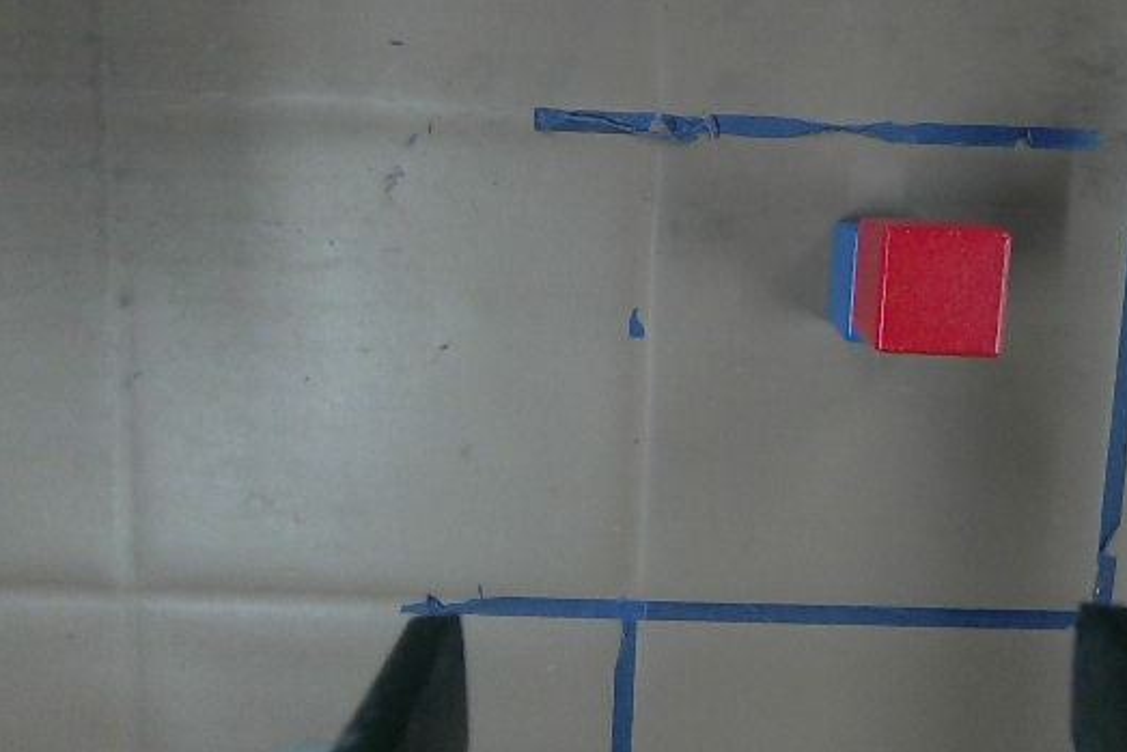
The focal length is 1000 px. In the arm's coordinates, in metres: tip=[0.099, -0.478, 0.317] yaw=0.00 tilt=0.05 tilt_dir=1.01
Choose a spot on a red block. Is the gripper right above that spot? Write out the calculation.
Red block: at (931, 281)
Going straight down, the gripper lands at: (699, 346)
Offset right in the image: about 0.088 m
Offset up in the image: about 0.037 m
Image right, in the arm's axes = (cos(yaw), sin(yaw)) = (cos(0.00), sin(0.00)) = (1.000, 0.000)
Image up, in the arm's axes = (-sin(yaw), cos(yaw)) = (0.000, 1.000)
Move = offset right * image right + offset up * image up = 0.088 * (1.000, 0.000) + 0.037 * (0.000, 1.000) = (0.088, 0.037) m
Goal = tip + move = (0.099, -0.478) + (0.088, 0.037) = (0.187, -0.441) m
Distance to move = sqrt(0.088^2 + 0.037^2) = 0.095 m
Lined up (within 0.02 m)? 0.095 >= 0.02, so no
